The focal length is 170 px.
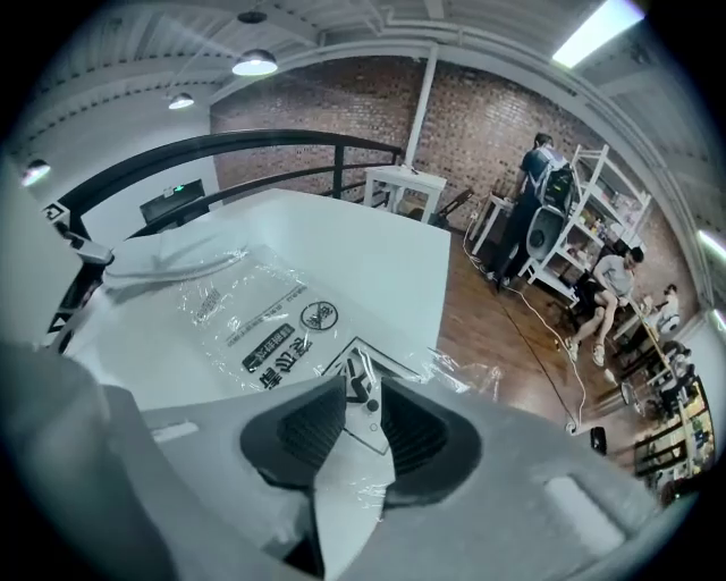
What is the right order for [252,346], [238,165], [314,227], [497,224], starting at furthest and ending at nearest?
[238,165], [497,224], [314,227], [252,346]

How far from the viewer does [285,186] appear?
288.6cm

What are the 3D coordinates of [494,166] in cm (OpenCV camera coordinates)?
(165.3, -162.3, 155.4)

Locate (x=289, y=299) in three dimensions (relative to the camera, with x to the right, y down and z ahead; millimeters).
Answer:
(-88, 7, 191)

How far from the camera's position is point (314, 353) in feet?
0.49

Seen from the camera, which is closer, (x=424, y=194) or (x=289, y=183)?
(x=424, y=194)

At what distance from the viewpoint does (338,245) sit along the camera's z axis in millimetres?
280

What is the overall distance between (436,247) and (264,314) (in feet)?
1.00

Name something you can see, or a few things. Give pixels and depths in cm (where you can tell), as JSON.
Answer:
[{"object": "printed film", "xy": [357, 380]}, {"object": "bag", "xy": [255, 319], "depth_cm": 16.5}, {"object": "slipper", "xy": [171, 264]}]

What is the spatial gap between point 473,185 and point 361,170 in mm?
1667

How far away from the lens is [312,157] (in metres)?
2.38

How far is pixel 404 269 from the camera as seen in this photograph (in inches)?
9.89

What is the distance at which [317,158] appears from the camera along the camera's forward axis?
2.37 metres

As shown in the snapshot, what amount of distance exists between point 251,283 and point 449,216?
272.6 centimetres

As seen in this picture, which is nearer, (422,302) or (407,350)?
(407,350)

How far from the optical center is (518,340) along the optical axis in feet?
3.67

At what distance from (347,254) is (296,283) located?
0.10 metres

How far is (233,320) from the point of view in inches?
6.30
